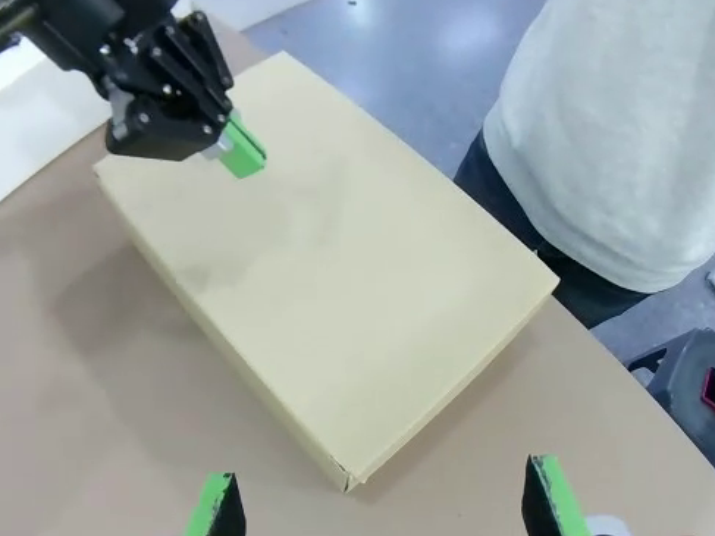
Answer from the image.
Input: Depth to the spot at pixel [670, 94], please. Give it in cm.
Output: 43.1 centimeters
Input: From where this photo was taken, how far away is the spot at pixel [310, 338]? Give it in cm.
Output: 35.6 centimeters
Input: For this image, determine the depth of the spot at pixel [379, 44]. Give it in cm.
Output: 210.9 centimeters
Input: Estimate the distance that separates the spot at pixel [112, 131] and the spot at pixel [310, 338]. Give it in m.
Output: 0.188 meters
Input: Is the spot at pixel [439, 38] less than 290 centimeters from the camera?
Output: yep
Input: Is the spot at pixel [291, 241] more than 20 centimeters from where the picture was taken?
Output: yep
